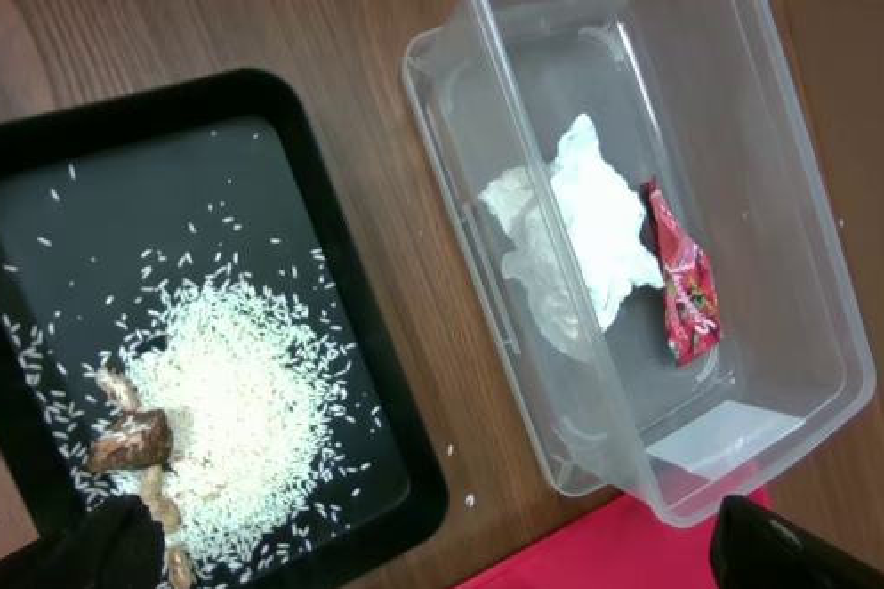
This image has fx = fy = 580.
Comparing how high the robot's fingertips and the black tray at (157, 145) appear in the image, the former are lower.
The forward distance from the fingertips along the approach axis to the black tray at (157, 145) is 254 mm.
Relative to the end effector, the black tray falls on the left.
